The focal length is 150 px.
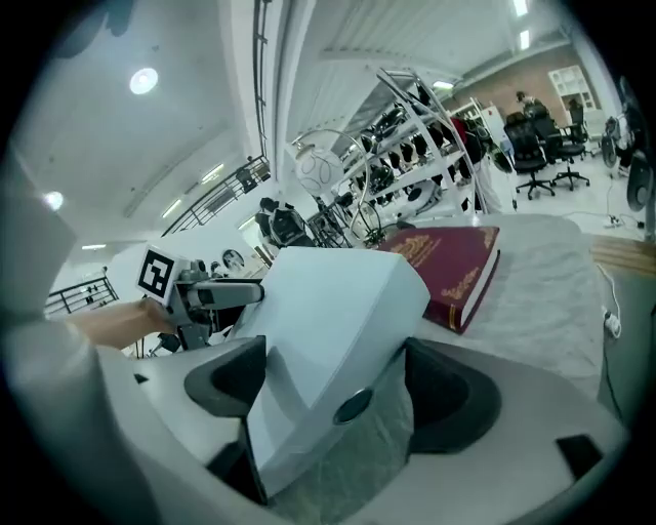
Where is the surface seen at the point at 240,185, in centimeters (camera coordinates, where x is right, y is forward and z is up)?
(-301.2, 434.5, 263.5)

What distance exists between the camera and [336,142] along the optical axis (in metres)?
1.624

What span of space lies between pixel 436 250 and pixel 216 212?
18.825 feet

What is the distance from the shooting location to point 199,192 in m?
5.532

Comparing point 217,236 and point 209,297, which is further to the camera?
point 217,236

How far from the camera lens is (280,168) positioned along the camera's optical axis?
341.4cm

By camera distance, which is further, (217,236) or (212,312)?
(217,236)

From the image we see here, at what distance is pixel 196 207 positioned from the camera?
3.854m

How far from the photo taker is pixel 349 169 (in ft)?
6.493

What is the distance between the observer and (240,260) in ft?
10.183

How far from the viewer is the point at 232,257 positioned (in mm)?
3048

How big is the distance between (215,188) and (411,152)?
211.82 inches

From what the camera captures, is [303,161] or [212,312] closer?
[212,312]

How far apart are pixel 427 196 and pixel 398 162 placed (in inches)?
32.63

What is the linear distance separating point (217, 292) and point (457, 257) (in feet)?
1.051

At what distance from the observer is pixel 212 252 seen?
9.493ft

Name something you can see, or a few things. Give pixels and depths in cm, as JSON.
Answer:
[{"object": "red book", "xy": [451, 261], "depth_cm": 17.4}]

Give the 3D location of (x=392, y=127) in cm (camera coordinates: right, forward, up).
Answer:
(49.4, 96.5, 111.8)
